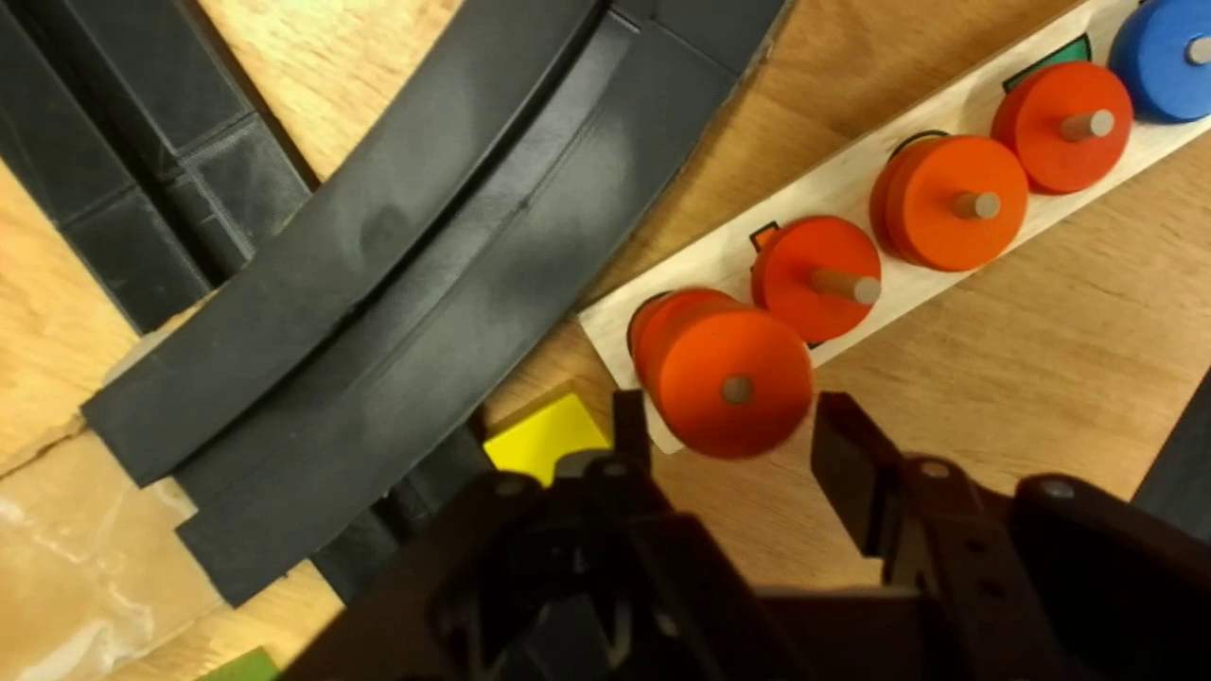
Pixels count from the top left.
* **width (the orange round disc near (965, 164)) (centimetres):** 3.8
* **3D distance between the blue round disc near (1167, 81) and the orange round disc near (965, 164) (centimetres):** 6.9
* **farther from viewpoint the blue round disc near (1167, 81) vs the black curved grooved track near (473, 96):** blue round disc
